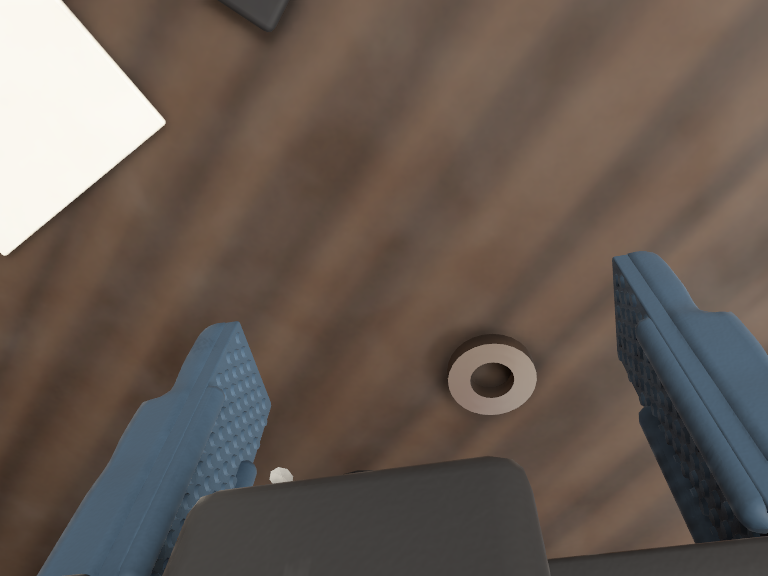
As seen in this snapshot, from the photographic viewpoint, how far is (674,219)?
0.827ft

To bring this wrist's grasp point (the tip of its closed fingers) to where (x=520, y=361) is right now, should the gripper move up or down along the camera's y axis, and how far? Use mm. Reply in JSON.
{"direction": "down", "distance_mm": 21}

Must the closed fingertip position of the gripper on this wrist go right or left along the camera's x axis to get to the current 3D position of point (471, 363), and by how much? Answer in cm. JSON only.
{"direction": "right", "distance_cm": 2.8}

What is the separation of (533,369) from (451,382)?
3.7cm

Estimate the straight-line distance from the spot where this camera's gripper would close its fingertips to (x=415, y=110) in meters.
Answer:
0.11

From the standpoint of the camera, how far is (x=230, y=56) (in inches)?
9.04

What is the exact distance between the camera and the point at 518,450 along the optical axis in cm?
31.3

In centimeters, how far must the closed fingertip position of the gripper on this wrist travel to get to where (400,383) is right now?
14.3

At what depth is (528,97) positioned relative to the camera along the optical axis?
232 millimetres

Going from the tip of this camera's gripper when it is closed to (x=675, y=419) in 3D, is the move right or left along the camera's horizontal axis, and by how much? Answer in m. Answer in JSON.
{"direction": "right", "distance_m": 0.043}

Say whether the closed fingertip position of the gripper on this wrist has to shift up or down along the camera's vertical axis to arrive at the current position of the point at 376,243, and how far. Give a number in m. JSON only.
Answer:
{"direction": "up", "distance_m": 0.031}

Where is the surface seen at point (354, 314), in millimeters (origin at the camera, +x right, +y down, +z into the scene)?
(-13, 12, 280)

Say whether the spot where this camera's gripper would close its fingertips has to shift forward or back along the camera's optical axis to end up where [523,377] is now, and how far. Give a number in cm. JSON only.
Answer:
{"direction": "forward", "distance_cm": 12.5}

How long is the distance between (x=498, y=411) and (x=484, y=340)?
0.04 meters

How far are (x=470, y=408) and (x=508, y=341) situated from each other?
0.04 meters

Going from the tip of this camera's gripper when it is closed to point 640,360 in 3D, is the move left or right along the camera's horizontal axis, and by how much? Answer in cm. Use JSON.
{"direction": "right", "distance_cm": 4.4}

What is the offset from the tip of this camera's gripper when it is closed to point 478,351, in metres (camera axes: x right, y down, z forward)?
(0.031, 0.016, 0.119)

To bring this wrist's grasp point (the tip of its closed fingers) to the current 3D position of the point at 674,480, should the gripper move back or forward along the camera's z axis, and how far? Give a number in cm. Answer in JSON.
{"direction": "back", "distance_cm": 4.3}

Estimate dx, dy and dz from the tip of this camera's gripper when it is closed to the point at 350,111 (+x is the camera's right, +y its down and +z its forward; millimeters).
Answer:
(-24, -79, 80)

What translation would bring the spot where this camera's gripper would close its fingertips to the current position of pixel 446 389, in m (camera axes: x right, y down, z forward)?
(0.019, 0.036, 0.140)
